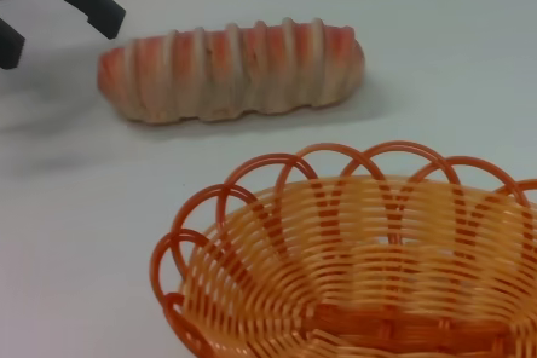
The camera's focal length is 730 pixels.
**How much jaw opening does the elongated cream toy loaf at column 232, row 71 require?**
2.0 inches

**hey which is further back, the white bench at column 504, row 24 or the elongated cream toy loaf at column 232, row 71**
the white bench

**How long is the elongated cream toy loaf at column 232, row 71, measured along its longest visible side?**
5.7 inches

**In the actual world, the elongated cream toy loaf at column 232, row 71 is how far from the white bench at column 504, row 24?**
8.3 inches

